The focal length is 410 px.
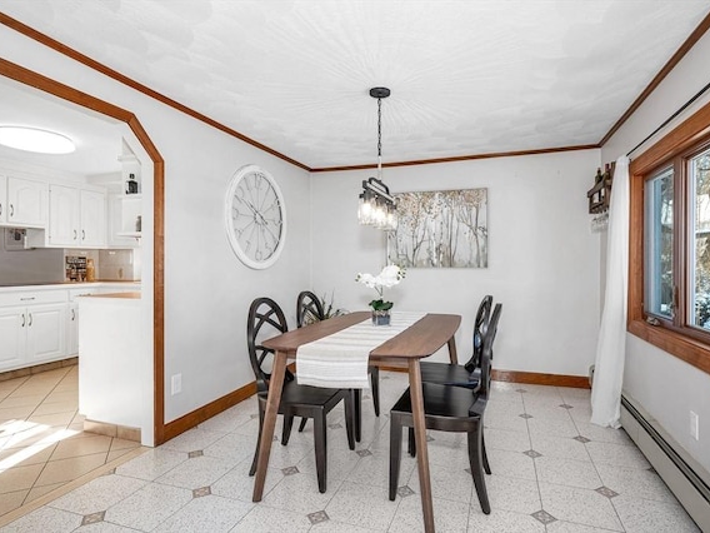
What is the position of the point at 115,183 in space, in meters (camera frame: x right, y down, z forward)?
(-3.02, -1.05, 5.21)

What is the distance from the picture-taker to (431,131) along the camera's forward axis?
3447 mm

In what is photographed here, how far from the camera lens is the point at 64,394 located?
3864mm

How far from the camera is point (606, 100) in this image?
2.77 meters

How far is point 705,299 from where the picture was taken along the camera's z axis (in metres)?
2.11

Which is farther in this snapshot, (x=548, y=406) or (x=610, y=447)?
(x=548, y=406)

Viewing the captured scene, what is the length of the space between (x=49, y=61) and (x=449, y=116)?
2.49 meters

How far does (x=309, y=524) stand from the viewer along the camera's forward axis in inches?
75.2

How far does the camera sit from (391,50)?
2127mm

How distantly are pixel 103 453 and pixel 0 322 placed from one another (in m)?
2.58

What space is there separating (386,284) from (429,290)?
1.73 m

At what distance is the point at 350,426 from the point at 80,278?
481cm

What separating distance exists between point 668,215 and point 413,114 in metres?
1.84

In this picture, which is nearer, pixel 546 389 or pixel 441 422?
pixel 441 422

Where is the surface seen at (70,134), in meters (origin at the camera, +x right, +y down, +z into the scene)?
(-2.56, -1.19, 3.73)

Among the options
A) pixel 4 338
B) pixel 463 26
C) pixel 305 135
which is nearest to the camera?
pixel 463 26

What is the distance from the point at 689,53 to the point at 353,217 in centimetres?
323

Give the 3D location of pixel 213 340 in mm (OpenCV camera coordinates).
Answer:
(-1133, 595, 3286)

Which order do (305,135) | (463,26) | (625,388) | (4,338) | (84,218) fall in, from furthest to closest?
(84,218), (4,338), (305,135), (625,388), (463,26)

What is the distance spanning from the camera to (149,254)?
2.70m

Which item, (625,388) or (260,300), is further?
(625,388)

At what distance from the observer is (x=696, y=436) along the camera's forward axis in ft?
6.30

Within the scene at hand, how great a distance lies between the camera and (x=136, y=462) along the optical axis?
253 cm
